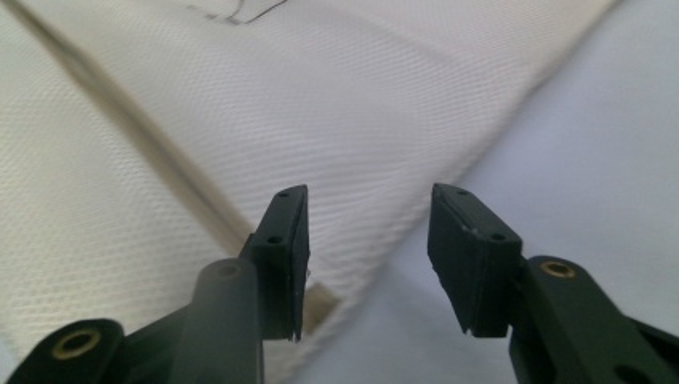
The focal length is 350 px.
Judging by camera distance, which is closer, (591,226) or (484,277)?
(484,277)

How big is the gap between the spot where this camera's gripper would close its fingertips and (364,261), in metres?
0.033

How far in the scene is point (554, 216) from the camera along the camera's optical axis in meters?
0.142

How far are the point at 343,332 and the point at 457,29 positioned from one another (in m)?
0.199

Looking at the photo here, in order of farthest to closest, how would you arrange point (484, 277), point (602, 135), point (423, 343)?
point (602, 135), point (423, 343), point (484, 277)

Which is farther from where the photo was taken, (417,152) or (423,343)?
(417,152)

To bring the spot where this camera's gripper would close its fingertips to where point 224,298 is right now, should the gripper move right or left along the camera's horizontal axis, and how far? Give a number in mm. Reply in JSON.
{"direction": "left", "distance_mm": 29}

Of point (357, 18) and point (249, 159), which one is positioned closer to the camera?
point (249, 159)

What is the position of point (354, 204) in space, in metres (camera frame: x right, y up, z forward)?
(0.007, -0.005, 0.154)

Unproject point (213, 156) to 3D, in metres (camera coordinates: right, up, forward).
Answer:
(-0.063, 0.018, 0.174)

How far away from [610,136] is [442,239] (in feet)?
0.427

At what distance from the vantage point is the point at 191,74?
0.215 m

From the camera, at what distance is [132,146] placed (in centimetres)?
18.1

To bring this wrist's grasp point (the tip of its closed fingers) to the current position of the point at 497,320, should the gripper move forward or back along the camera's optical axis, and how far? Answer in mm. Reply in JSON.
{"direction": "back", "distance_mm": 40}

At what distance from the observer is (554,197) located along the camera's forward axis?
0.147 meters

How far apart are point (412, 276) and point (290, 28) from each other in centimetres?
19.0

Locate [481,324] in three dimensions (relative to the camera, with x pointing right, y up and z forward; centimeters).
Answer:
(3.0, -2.8, 7.4)

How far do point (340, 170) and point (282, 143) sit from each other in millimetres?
34

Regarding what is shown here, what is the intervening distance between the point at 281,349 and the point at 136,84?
191mm

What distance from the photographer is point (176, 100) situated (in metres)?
0.201

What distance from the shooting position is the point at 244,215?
0.494 feet

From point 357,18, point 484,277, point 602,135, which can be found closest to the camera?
point 484,277

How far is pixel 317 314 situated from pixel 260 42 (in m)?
0.185

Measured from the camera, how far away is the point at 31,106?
0.681 feet

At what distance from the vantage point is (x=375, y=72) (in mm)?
207

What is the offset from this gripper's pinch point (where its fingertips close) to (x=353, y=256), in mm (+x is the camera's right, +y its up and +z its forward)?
(-3, -19, 27)

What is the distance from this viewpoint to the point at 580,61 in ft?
0.647
